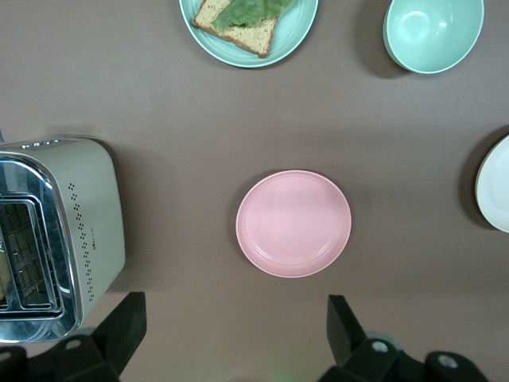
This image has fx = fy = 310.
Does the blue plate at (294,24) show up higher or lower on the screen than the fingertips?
higher
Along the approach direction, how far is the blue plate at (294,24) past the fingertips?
about 317 millimeters
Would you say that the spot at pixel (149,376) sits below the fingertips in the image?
yes
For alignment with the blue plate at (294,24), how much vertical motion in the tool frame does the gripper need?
288 millimeters up
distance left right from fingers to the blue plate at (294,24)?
66 millimeters to the right
